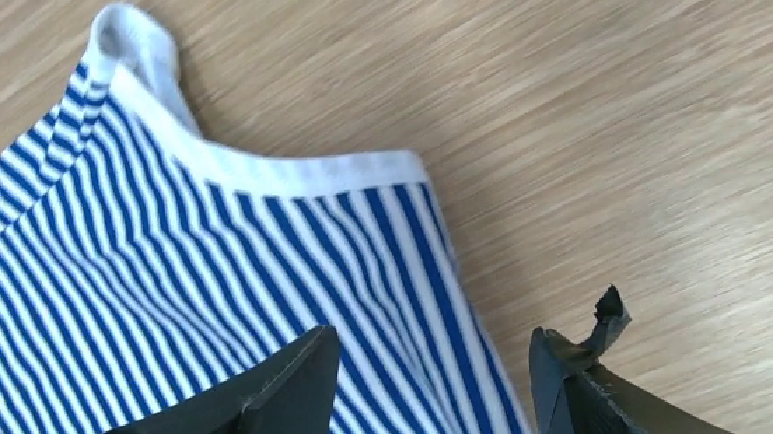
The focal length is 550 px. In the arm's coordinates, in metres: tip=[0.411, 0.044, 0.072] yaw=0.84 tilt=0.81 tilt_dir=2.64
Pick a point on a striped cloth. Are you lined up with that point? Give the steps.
Striped cloth: at (164, 255)
Going straight down, the gripper lands at: (466, 317)
Offset right in the image ≈ -0.122 m
Offset up in the image ≈ 0.021 m
Image right, in the arm's axes = (cos(yaw), sin(yaw)) = (cos(0.84), sin(0.84)) = (0.667, 0.745)
Image up, in the arm's axes = (-sin(yaw), cos(yaw)) = (-0.745, 0.667)
Move = offset right · image right + offset up · image up = -0.122 · (0.667, 0.745) + 0.021 · (-0.745, 0.667) = (-0.097, -0.077) m
Goal = tip + move = (0.411, 0.044) + (-0.097, -0.077) = (0.314, -0.033) m
Length of the move = √((-0.097)² + (-0.077)²) = 0.124 m
Lined up (within 0.02 m)? 0.124 ≥ 0.02, so no
